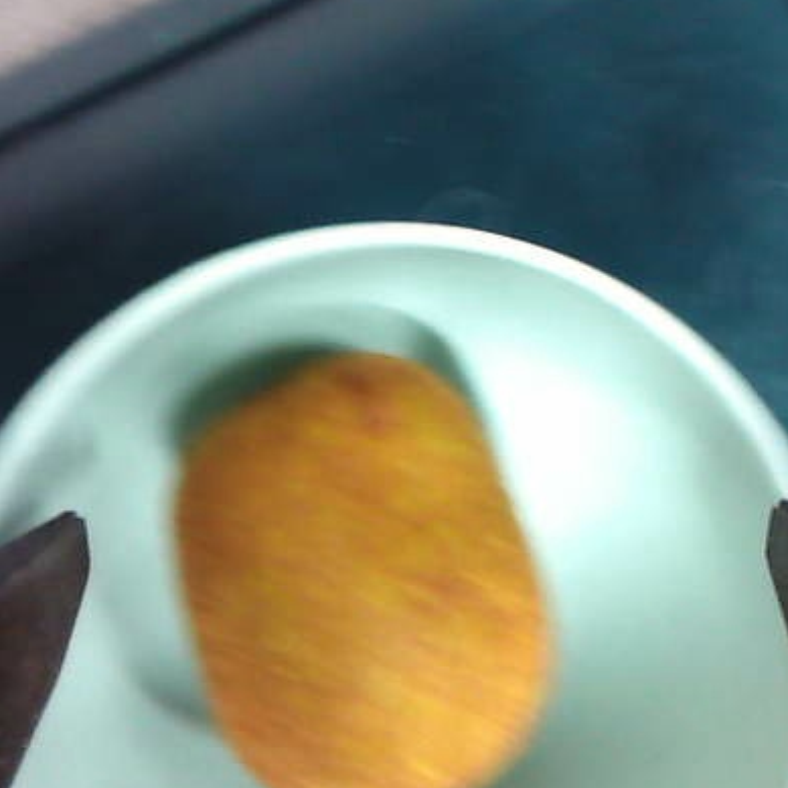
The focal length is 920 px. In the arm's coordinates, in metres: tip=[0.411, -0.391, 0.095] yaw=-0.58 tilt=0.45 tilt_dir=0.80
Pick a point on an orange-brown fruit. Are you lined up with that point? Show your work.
Orange-brown fruit: at (357, 574)
Where the gripper would land: (430, 516)
Offset right in the picture ≈ -0.010 m
Offset up in the picture ≈ -0.008 m
Picture right, in the arm's axes = (cos(yaw), sin(yaw)) = (cos(-0.58), sin(-0.58)) = (0.836, -0.548)
Picture up, in the arm's axes = (-sin(yaw), cos(yaw)) = (0.548, 0.836)
Move = offset right × picture right + offset up × picture up = -0.010 × (0.836, -0.548) + (-0.008) × (0.548, 0.836) = (-0.013, -0.001) m
Target = tip + move = (0.411, -0.391) + (-0.013, -0.001) = (0.398, -0.392) m
Length of the move = √((-0.013)² + (-0.001)²) = 0.013 m
Lined up (within 0.02 m)? 0.013 < 0.02, so yes
